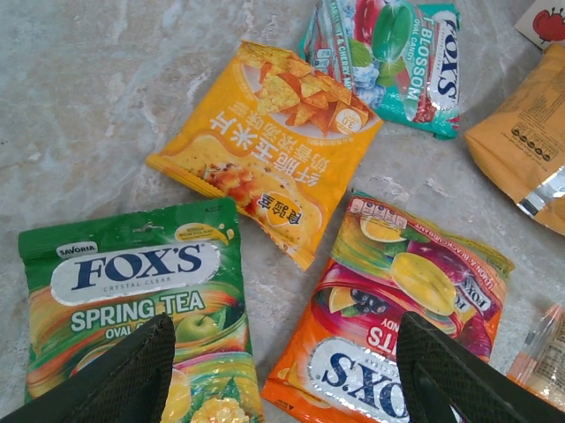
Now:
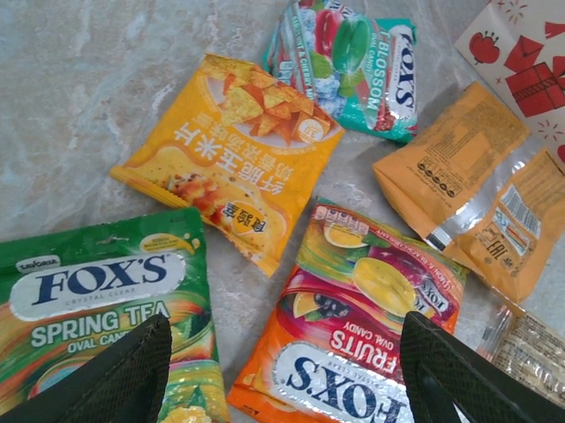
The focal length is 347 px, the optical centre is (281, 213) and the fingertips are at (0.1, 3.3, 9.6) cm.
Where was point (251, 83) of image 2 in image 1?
[288, 71]
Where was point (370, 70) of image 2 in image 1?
[411, 59]
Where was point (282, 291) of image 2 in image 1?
[317, 285]
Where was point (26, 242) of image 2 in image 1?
[66, 228]
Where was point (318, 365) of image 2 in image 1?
[355, 361]
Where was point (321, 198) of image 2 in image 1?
[357, 191]
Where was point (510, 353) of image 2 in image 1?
[556, 360]
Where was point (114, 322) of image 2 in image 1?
[150, 310]
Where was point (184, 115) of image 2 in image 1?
[219, 104]
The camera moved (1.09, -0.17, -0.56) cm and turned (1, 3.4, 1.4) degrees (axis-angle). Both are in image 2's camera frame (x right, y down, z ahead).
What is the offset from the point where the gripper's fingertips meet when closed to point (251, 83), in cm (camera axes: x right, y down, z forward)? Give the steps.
In image 1: (288, 71)
Lens distortion: small
Corrected for the turn = (288, 71) rotated by (-1, -3.4, -1.4) degrees = (264, 78)
Disparity in x = 264 − 251 = 13 px
Pixels from centre = 264 − 281 = -17 px
Depth = (focal length × move right − pixels from centre × move ahead) ÷ disparity = (347 × 1.09 − (-17) × (-0.56)) ÷ 13 = (378.23 − 9.52) ÷ 13 = 368.71 ÷ 13 = 28.4 cm
Right of the camera = (x − centre x) × depth ÷ focal length = (251 − 281) × 28.4 ÷ 347 = -2.5 cm
Down from the camera = (y − centre y) × depth ÷ focal length = (83 − 213) × 28.4 ÷ 347 = -10.6 cm
Offset = (right, down, depth) − fingertips = (-2.5, -10.6, 28.4) − (0.1, 3.3, 9.6) = (-2.6, -13.9, 18.8) cm
Would closing now pinch that exact spot? no
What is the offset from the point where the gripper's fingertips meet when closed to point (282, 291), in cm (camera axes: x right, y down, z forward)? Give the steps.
In image 1: (317, 285)
Lens distortion: small
Corrected for the turn = (317, 285) rotated by (-1, -3.4, -1.4) degrees = (298, 290)
Disparity in x = 298 − 282 = 16 px
Pixels from centre = 298 − 281 = 17 px
Depth = (focal length × move right − pixels from centre × move ahead) ÷ disparity = (347 × 1.09 − 17 × (-0.56)) ÷ 16 = (378.23 − (-9.52)) ÷ 16 = 387.75 ÷ 16 = 24.2 cm
Right of the camera = (x − centre x) × depth ÷ focal length = (282 − 281) × 24.2 ÷ 347 = 0.1 cm
Down from the camera = (y − centre y) × depth ÷ focal length = (291 − 213) × 24.2 ÷ 347 = 5.4 cm
Offset = (right, down, depth) − fingertips = (0.1, 5.4, 24.2) − (0.1, 3.3, 9.6) = (0.0, 2.1, 14.6) cm
Would closing now pinch that exact spot? no
